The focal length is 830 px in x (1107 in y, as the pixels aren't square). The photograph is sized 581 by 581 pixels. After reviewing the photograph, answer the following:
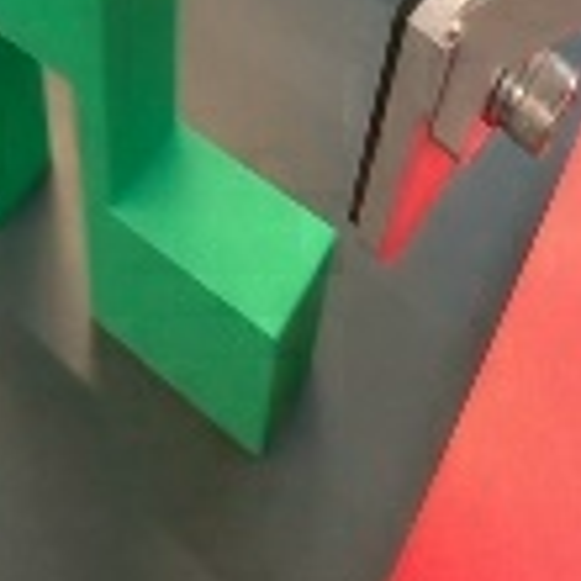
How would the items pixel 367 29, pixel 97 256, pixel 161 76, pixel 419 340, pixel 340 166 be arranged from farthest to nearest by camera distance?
pixel 367 29 → pixel 340 166 → pixel 419 340 → pixel 97 256 → pixel 161 76

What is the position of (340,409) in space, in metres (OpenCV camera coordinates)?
(0.013, 0.025, 0.241)

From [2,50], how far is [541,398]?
156 millimetres

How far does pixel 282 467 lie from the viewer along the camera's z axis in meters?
0.23

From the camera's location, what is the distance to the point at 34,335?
0.782 feet

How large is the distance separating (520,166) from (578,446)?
0.408ft

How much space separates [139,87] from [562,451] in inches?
4.38

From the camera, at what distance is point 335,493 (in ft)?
0.75

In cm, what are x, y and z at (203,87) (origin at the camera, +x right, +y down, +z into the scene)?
(-3.1, -5.5, 29.1)

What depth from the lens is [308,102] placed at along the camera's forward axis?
0.29 m

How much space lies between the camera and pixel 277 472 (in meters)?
0.23

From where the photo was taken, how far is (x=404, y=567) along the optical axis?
16.6 centimetres

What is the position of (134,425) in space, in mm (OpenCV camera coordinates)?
(-44, 28, 230)

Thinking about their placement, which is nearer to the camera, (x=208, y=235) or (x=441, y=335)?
(x=208, y=235)

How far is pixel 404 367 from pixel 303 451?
0.04m

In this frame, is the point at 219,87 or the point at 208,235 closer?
the point at 208,235

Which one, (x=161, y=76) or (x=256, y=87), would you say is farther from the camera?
(x=256, y=87)

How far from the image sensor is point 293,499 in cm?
22.7

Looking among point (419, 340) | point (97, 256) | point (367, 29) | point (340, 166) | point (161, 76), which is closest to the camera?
point (161, 76)

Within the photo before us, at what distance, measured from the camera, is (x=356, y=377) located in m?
0.25

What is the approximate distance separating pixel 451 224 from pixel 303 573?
0.10 metres

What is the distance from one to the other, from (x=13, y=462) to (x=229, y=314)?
0.232ft

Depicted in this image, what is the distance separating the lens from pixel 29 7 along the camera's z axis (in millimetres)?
185
